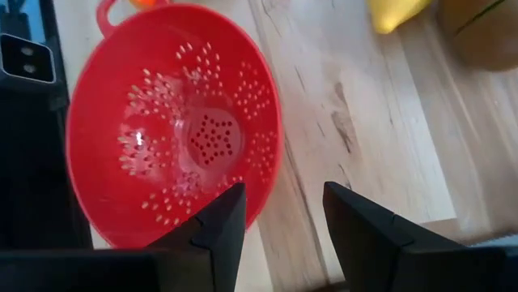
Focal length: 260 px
What's the sideways direction that gets the gripper in line with the red colander @ (175, 122)? Answer in JSON. -> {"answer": "left"}
Looking at this shot, are the fingertips on the right side of the brown fruit @ (478, 29)? Answer in JSON. -> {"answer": false}
Vertical direction only, in the image: which way is the brown fruit @ (478, 29) from the red colander @ (175, 122), up or down? Answer in JSON. -> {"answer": "up"}
If the gripper moves 2.2 cm forward, will its fingertips undershoot the brown fruit @ (478, 29)? Answer in JSON. -> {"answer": true}
